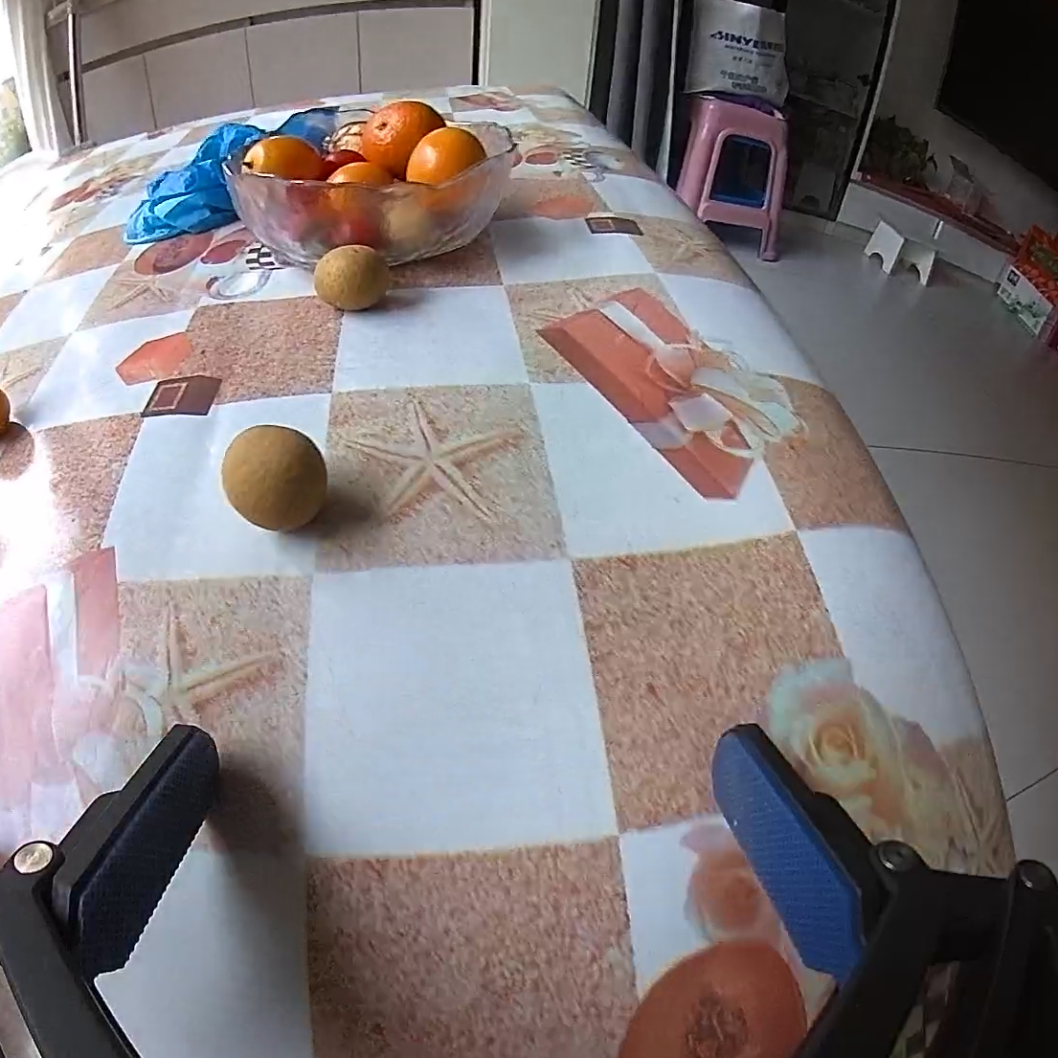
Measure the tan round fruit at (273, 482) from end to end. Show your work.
Actual size ≈ 2.5 cm
Opposite edges: (273, 425), (273, 529)
Apparent size = 529 − 425 = 104 px
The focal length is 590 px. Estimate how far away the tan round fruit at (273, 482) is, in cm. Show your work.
Depth = focal length × actual size ÷ apparent size = 590 × 2.5 ÷ 104 = 14.2 cm
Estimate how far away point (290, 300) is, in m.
0.21
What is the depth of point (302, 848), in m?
0.10
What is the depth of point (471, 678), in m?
0.12
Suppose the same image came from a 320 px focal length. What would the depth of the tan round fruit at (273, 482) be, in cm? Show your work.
Depth = focal length × actual size ÷ apparent size = 320 × 2.5 ÷ 104 = 7.7 cm
